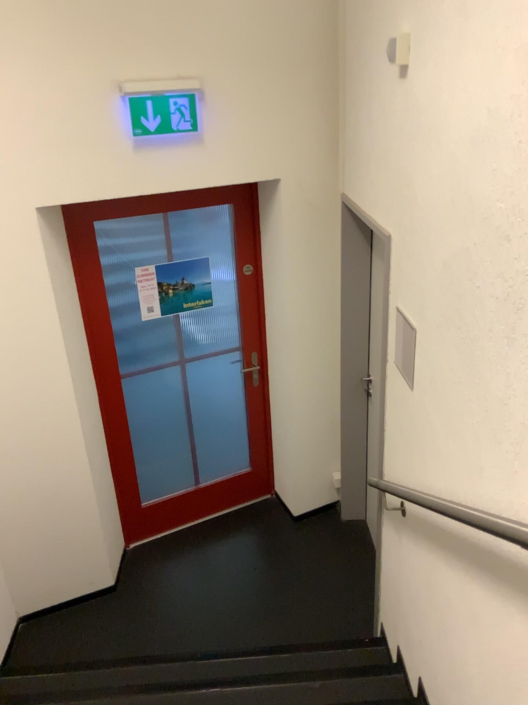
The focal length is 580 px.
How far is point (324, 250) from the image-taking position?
3.06 m

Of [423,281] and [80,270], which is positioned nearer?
[423,281]

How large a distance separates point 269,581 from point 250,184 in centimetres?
217

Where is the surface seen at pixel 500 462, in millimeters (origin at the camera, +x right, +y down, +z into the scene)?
(521, 258, 1278)

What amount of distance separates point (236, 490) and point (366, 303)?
1.60 m

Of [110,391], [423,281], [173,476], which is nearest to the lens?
[423,281]

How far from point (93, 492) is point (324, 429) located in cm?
135

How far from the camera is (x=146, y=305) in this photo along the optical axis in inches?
124

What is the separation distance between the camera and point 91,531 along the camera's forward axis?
3.07 meters

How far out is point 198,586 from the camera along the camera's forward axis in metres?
3.24

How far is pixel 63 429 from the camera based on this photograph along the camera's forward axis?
280cm

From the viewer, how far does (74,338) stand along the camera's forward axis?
110 inches

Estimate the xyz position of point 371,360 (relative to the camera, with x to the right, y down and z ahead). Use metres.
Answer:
(0.58, 0.09, 3.14)

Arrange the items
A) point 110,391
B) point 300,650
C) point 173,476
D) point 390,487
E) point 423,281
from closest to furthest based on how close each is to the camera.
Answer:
point 423,281 → point 390,487 → point 300,650 → point 110,391 → point 173,476

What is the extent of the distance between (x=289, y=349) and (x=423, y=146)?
1823 mm

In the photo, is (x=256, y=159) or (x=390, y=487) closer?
(x=390, y=487)

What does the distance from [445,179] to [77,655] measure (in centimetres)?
271

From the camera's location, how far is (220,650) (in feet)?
9.12

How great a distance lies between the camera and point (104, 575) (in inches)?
126

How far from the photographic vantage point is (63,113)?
2350mm

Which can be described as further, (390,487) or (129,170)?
(129,170)

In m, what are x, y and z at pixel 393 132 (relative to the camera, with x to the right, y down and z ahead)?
(0.43, -0.71, 1.94)

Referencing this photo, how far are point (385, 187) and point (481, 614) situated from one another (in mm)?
1395
